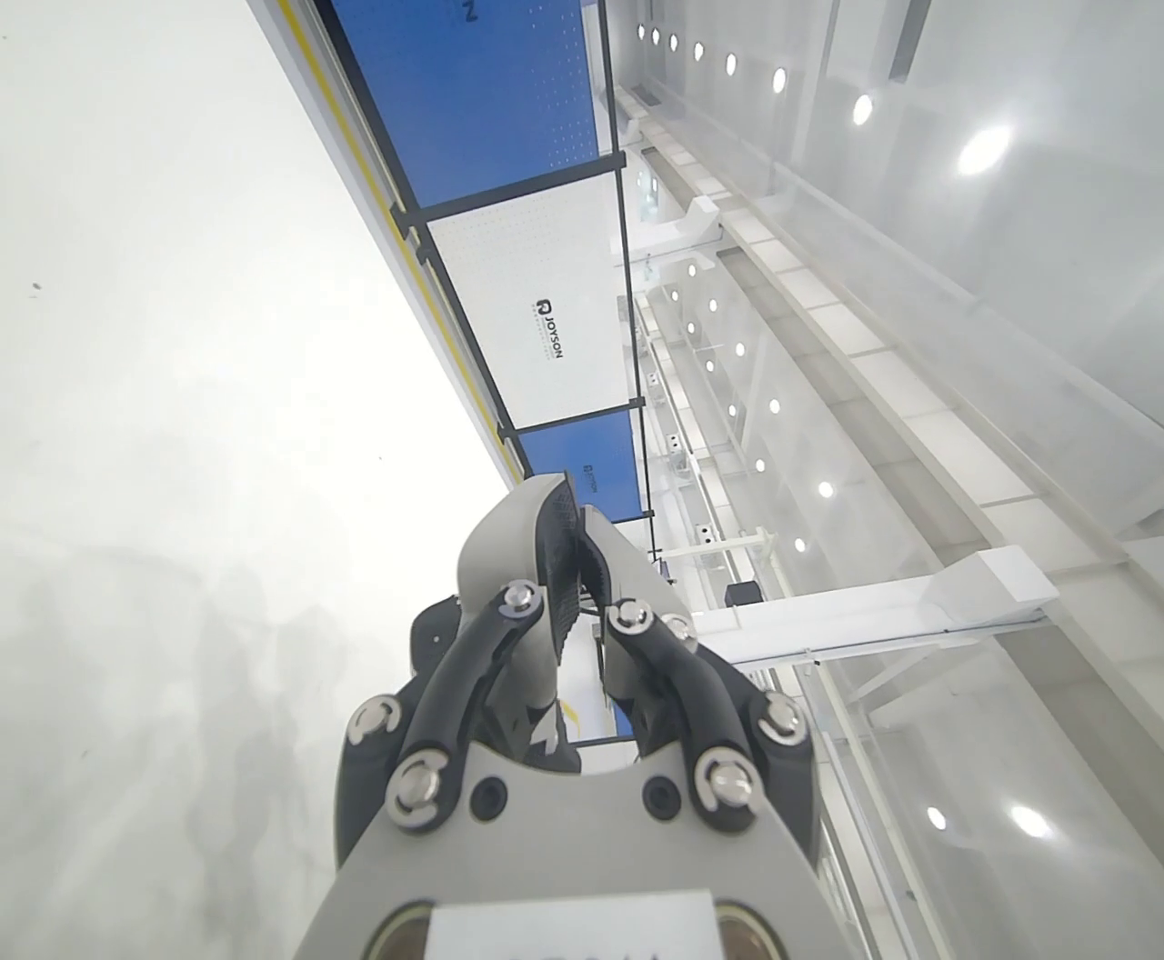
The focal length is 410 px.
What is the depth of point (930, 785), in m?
3.859
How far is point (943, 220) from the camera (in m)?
3.782
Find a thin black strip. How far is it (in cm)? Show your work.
Position in the image: (607, 165)
Edge pixels: (398, 222), (626, 159)
Span in pixels = sqrt((626 - 398)**2 + (222 - 159)**2) = 237 px
Actual span ~ 103.6 cm
Distance from the camera = focal length * actual span / span in pixels = 410 * 103.6 / 237 = 179.2 cm
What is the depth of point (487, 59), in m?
1.450
